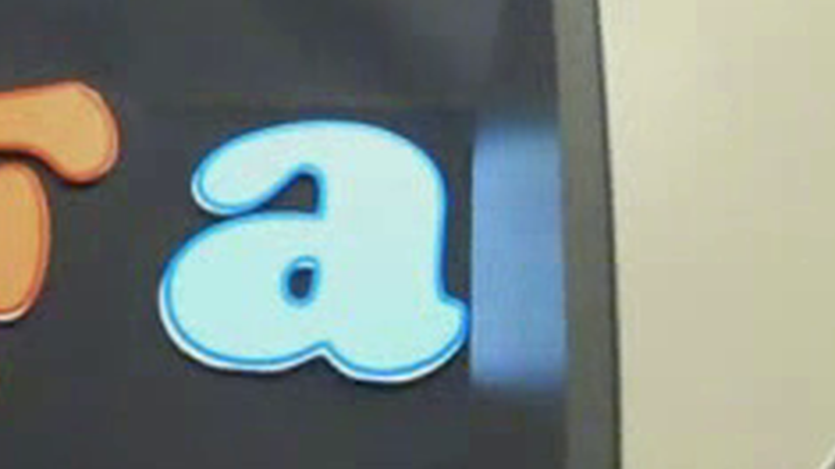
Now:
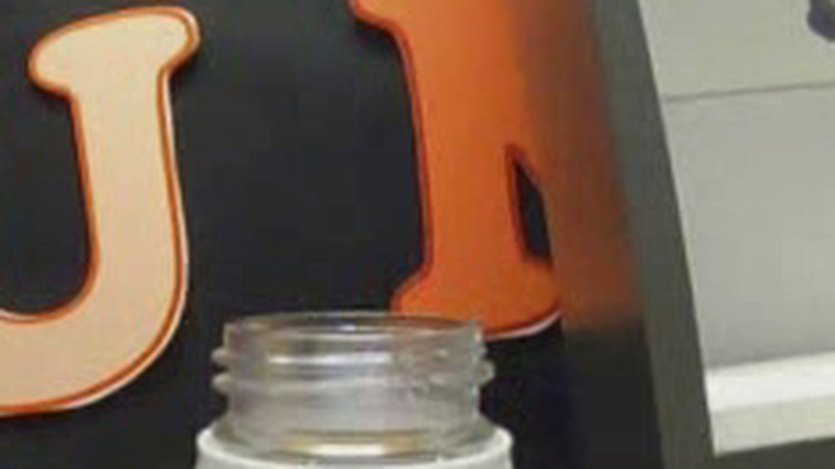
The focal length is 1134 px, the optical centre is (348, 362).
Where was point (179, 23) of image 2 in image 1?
out of view
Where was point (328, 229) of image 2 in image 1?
out of view
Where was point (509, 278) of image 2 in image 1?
out of view
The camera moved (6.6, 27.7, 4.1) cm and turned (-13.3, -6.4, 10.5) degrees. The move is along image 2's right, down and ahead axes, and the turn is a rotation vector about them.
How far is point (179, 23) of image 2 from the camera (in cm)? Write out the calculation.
Same point in image 1: out of view, so can't triangulate
Depth ≈ 78.6 cm
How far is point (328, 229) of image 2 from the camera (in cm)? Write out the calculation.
Same point in image 1: out of view, so can't triangulate
Depth ≈ 76.7 cm
